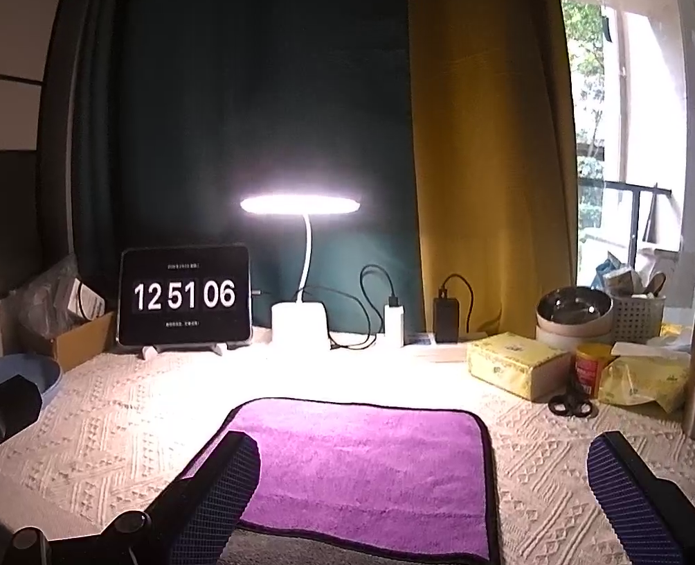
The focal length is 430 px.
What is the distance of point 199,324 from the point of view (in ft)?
2.352

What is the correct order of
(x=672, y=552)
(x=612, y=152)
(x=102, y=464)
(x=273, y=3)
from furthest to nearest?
(x=612, y=152) > (x=273, y=3) > (x=102, y=464) > (x=672, y=552)

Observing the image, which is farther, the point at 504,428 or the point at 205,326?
the point at 205,326

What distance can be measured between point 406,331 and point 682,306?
2142 mm

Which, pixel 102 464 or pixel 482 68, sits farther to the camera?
pixel 482 68

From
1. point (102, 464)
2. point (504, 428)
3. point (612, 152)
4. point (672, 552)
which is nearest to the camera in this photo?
point (672, 552)

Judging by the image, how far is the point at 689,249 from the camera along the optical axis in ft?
5.973

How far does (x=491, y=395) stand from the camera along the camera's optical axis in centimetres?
53.1

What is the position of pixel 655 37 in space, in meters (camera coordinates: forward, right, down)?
(1.727, 1.730, -1.535)

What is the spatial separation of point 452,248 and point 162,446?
539mm

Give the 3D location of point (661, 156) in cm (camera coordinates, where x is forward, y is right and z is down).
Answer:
(193.7, 180.6, -79.8)

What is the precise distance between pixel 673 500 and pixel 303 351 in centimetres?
66.1

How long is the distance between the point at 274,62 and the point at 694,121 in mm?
2287

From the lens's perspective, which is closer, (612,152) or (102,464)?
(102,464)

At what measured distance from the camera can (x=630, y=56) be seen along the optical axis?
6.362 feet

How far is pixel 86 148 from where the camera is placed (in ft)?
2.332

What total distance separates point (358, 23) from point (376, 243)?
0.387 meters

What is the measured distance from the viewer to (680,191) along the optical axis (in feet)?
5.889

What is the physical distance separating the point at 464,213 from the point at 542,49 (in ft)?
1.023

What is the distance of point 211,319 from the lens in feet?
2.371

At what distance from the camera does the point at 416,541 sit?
0.282 meters

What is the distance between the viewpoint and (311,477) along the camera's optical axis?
375mm

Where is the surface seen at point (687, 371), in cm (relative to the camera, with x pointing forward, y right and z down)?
(37.6, 39.5, 10.2)
